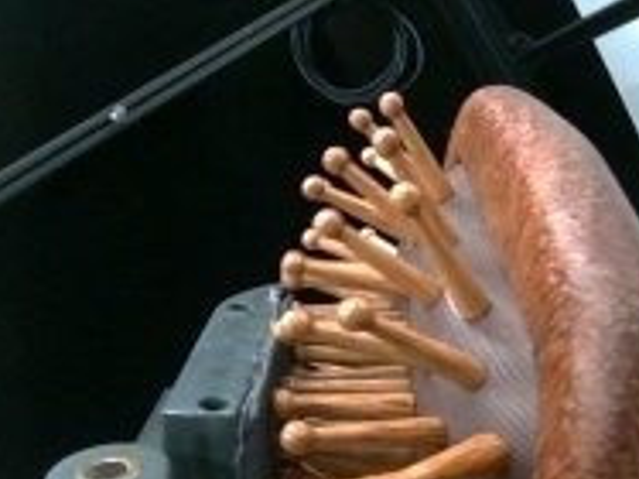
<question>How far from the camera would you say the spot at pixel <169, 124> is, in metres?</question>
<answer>1.381 metres</answer>
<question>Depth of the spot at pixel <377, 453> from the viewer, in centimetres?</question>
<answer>8.8 centimetres</answer>
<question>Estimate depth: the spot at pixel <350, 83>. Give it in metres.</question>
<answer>1.544 metres</answer>
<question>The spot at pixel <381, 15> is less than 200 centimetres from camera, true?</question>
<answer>yes</answer>
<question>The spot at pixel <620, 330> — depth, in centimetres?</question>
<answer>6.8 centimetres</answer>
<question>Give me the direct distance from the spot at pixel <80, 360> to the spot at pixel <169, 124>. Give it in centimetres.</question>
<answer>44.6 centimetres</answer>
